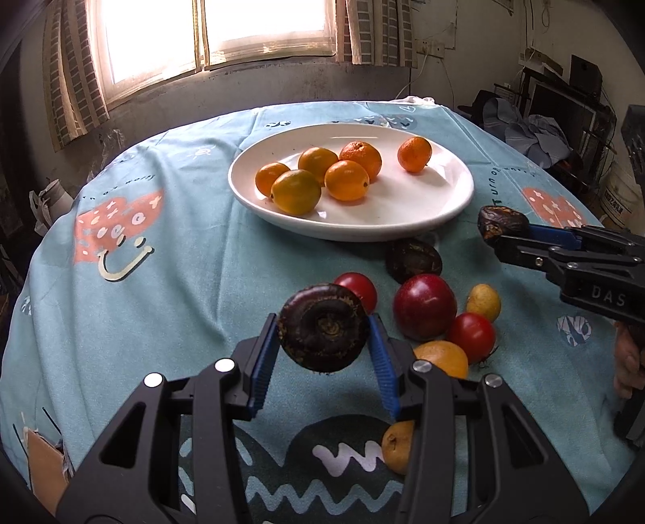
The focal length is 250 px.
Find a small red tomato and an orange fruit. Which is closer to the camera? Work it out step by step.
Small red tomato: pixel (357, 282), depth ≈ 14.4 cm
Orange fruit: pixel (363, 153), depth ≈ 23.1 cm
Depths: 14.4 < 23.1
Answer: small red tomato
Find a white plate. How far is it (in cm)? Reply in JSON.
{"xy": [402, 204], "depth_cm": 22.4}
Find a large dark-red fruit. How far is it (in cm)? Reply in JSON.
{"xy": [424, 306], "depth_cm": 12.4}
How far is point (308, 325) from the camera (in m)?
0.11
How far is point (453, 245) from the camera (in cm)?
19.2
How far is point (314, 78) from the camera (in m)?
0.85
